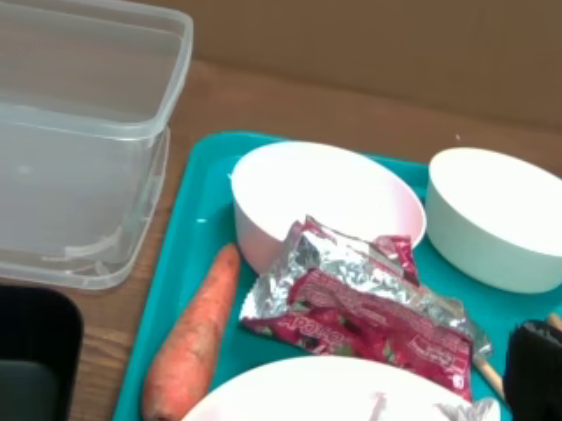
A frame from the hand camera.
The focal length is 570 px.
nearest to tool tip (the white bowl at pixel <525, 221> vs the round white plate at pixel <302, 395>) = round white plate
the red shiny snack wrapper lateral offset from jaws (centimetres; count right as positive) = 4.9
